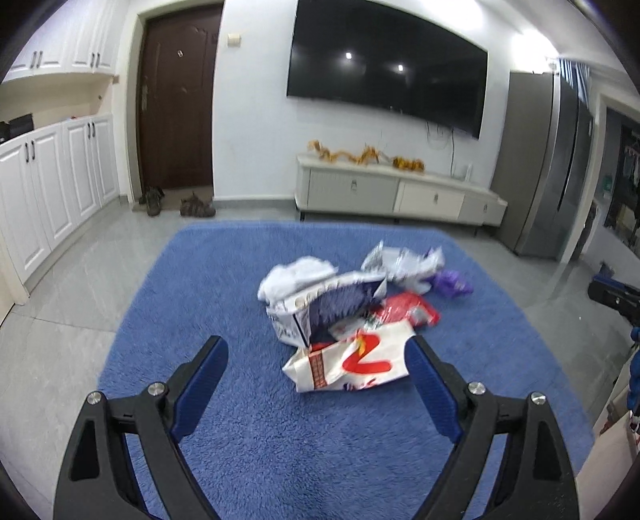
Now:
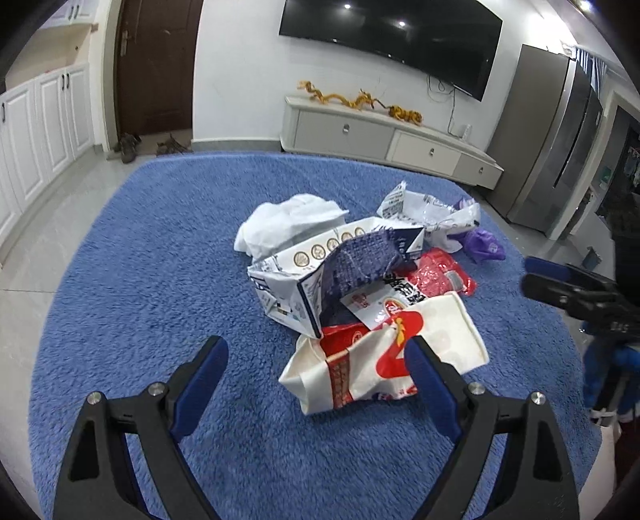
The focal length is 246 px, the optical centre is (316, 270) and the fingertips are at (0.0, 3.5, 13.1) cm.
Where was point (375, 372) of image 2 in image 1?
[341, 367]
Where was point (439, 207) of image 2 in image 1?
[410, 259]
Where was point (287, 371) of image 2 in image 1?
[288, 364]
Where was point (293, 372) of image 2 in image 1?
[291, 364]
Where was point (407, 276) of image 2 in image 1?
[375, 313]
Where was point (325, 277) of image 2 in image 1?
[312, 313]
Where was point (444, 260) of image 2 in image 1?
[412, 299]
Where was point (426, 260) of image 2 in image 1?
[395, 301]
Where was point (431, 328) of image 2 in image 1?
[385, 344]
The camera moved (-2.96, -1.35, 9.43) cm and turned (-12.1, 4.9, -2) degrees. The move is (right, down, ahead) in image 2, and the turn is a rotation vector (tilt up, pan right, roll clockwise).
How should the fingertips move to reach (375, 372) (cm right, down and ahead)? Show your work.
Same point in image 1: (341, 367)
Lens distortion: small
Without the rotation = (341, 367) rotated by (12.1, -4.9, 2) degrees = (317, 311)
Disparity in y = 311 - 372 = -61 px
Pixels from centre = 311 - 270 = 41 px
Depth = (focal length · move down - pixels from centre · move ahead) / disparity = (246 · (-1.35) - 41 · 9.43) / (-61) = (-332.1 - 386.63) / (-61) = -718.73 / (-61) = 11.8 cm
Right of the camera ≈ 3.1 cm
Down from the camera ≈ 5.3 cm
From the fingertips = (right, down, depth) - fingertips = (3.1, 5.3, 11.8) - (0.0, 3.5, 13.1) = (3.1, 1.8, -1.3) cm
If I closed now, would that point be between the fingertips? maybe
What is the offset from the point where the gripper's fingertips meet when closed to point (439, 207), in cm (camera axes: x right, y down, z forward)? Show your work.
Same point in image 1: (410, 259)
Lens distortion: too large to triangulate
Depth by eye ≈ 25.4 cm
Right of the camera ≈ 14.2 cm
Down from the camera ≈ -7.2 cm
From the fingertips = (right, down, depth) - fingertips = (14.2, -7.2, 25.4) - (0.0, 3.5, 13.1) = (14.2, -10.7, 12.3) cm
If I closed now, would that point be between the fingertips? no
